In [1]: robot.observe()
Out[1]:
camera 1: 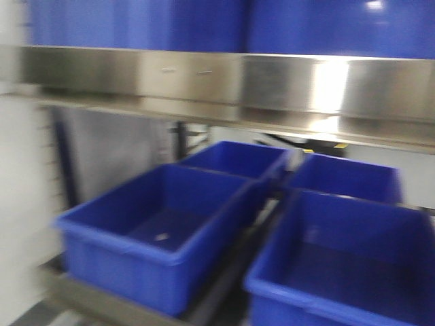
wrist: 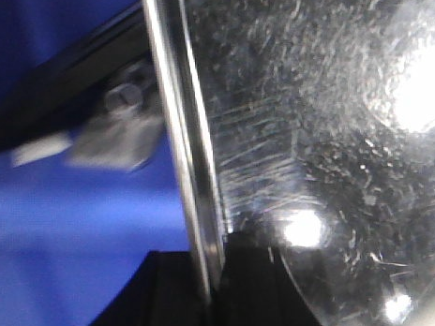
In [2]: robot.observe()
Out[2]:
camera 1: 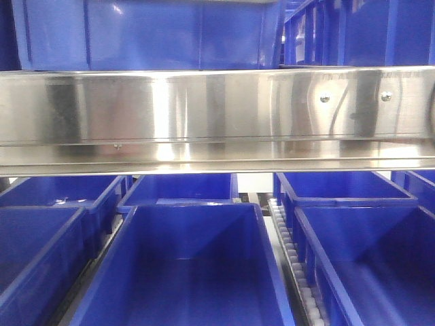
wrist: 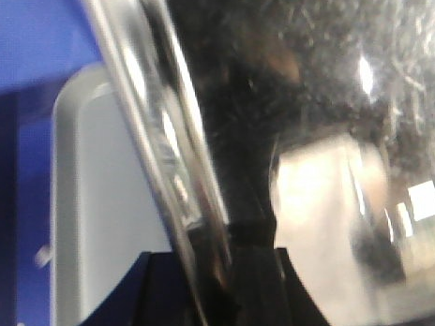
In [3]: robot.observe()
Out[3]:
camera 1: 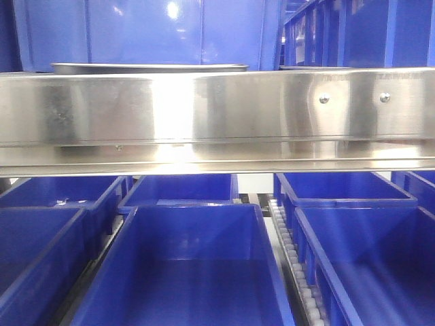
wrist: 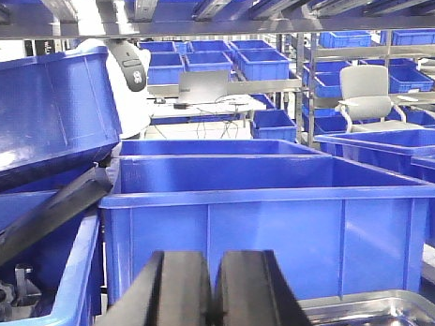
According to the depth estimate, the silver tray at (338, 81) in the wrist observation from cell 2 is 0.155m from the camera.
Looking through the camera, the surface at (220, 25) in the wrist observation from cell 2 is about 0.145m away.
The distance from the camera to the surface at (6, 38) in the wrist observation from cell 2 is 0.287m.
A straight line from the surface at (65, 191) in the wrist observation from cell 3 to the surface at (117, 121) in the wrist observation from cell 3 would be 0.210m long.
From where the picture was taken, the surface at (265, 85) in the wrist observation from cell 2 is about 0.153m away.
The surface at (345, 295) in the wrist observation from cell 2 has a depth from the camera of 0.213m.
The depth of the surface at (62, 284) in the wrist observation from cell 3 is 0.385m.
